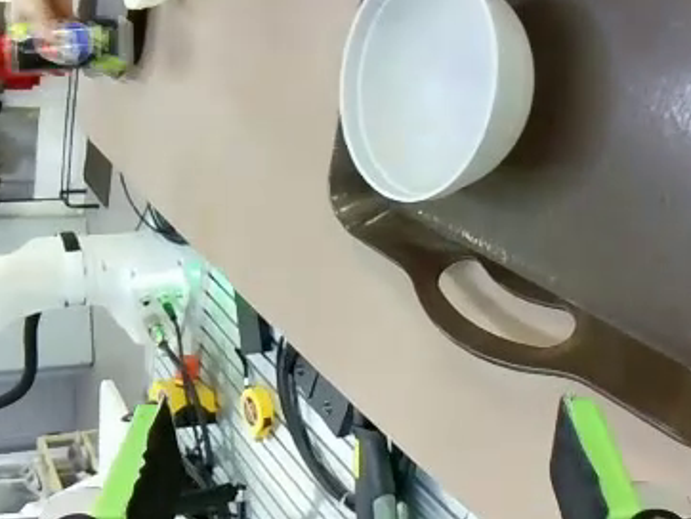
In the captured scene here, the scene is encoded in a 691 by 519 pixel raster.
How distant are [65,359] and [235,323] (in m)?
4.018

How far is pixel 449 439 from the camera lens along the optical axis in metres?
0.381

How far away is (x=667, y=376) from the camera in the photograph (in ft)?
0.839

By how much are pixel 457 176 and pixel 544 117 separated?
6.2 cm

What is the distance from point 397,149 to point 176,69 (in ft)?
1.416

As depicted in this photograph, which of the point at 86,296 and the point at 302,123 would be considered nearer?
the point at 302,123

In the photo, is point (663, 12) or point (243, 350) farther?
point (243, 350)

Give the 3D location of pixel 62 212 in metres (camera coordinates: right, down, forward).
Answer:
(-1.826, -0.286, 4.196)

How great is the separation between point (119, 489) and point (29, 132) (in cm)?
431.7

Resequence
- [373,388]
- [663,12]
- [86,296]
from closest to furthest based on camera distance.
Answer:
[663,12] → [373,388] → [86,296]

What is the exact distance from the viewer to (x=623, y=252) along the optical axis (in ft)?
0.917

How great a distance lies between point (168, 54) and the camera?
720 millimetres

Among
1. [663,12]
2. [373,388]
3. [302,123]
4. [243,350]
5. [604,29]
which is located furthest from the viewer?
[243,350]

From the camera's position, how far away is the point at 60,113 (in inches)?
156.17

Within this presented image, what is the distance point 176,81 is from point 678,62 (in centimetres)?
56.3

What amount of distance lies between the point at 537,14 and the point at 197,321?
2.713 feet

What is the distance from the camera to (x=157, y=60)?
29.57 inches

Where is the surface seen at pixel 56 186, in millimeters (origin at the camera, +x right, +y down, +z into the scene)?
(-1839, -451, 4118)

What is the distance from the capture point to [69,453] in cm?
348.1

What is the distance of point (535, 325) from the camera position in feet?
1.058

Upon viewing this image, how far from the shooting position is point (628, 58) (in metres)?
0.268

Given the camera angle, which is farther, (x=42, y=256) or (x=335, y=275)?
(x=42, y=256)

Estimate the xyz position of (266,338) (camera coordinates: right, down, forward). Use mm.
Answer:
(-99, 99, 857)
